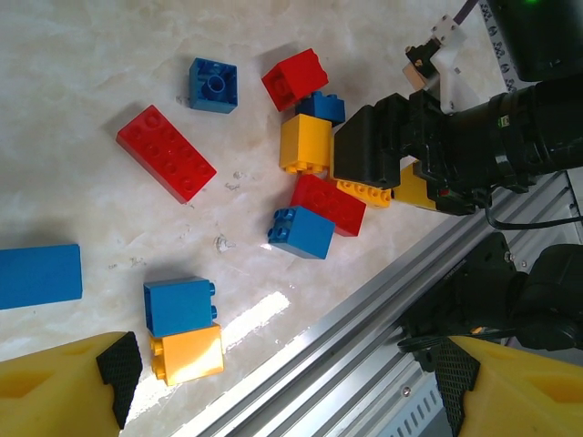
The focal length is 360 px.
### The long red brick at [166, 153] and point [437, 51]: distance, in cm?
~21.4 centimetres.

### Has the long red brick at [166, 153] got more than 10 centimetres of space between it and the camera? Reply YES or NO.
YES.

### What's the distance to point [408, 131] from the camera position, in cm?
~24.3 centimetres.

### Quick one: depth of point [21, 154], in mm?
~220 millimetres.

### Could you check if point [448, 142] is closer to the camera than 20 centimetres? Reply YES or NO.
NO.

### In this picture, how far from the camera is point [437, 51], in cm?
~26.7 centimetres.

